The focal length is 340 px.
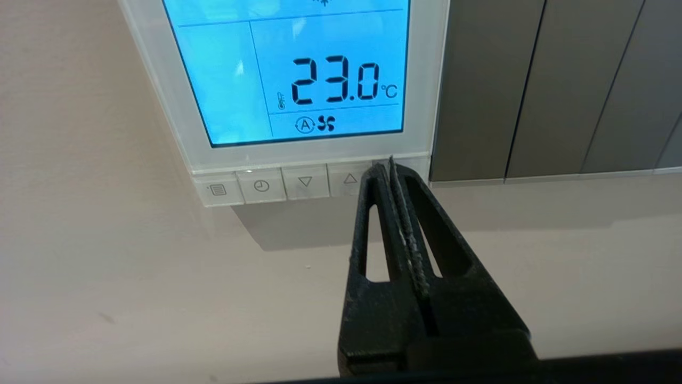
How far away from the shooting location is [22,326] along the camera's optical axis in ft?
0.635

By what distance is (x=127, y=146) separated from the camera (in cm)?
13.1

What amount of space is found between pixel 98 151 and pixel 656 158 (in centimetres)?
20.9

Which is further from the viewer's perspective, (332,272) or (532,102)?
(332,272)

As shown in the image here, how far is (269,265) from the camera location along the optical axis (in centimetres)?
17.3

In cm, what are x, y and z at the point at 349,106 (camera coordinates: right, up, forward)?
(0.2, 2.7, 10.8)

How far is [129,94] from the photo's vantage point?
0.389ft

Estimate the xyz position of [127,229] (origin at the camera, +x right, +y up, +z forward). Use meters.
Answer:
(-0.098, -0.016, 0.155)

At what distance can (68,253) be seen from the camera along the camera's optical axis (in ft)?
0.533

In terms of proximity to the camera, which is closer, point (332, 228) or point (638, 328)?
point (332, 228)

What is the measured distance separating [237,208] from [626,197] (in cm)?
17.9

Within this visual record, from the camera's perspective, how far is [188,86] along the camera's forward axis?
3.95 inches

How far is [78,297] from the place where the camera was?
7.15 inches

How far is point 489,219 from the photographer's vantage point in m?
0.164

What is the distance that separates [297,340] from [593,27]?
0.684ft

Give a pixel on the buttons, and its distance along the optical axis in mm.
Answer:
(283,183), 123 mm

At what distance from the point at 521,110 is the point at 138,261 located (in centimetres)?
17.9

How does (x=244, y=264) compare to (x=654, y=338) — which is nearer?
(x=244, y=264)
